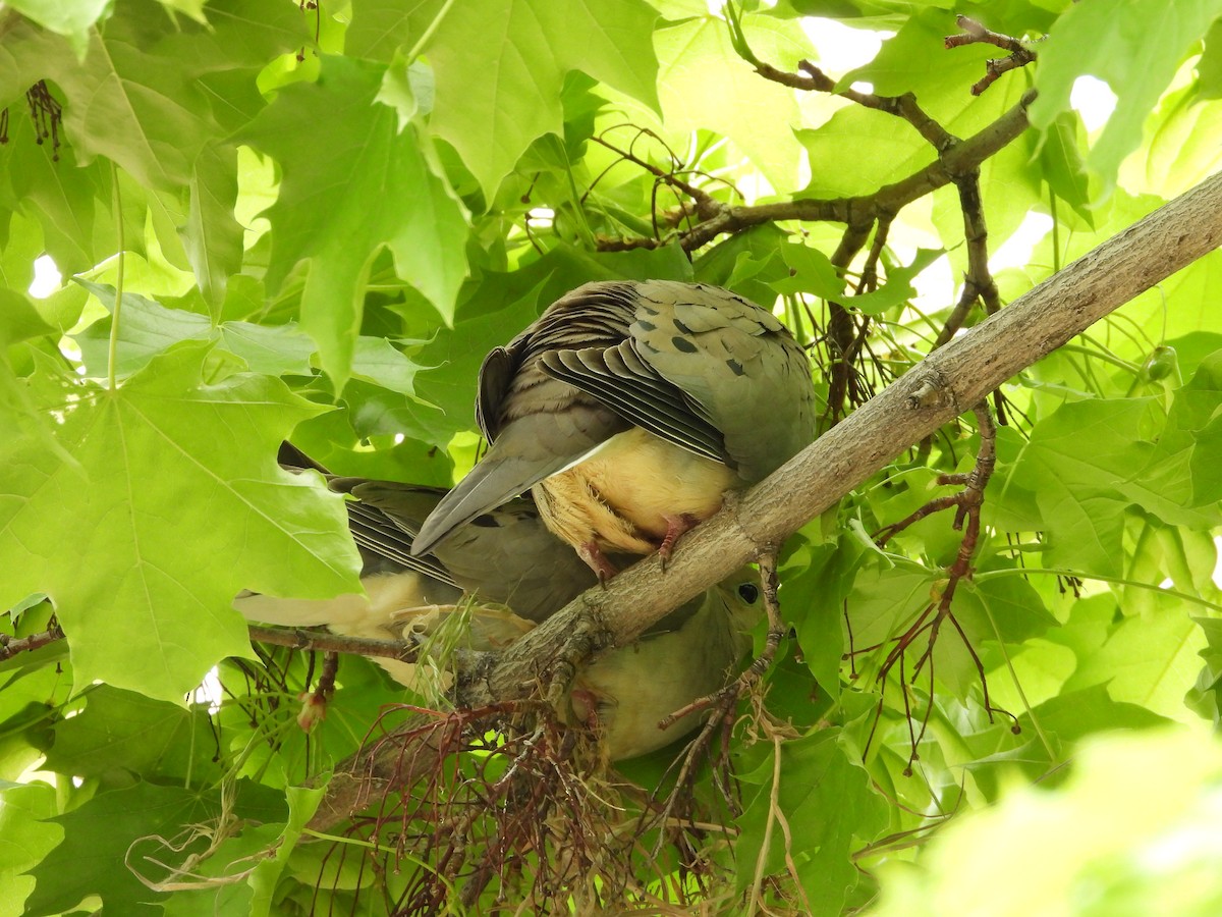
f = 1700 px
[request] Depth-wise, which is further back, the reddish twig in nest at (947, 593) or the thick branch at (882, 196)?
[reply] The thick branch
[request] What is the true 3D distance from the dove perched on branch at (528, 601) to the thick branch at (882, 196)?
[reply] 241 mm
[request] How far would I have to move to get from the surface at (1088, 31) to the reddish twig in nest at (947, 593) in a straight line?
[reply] 228 mm
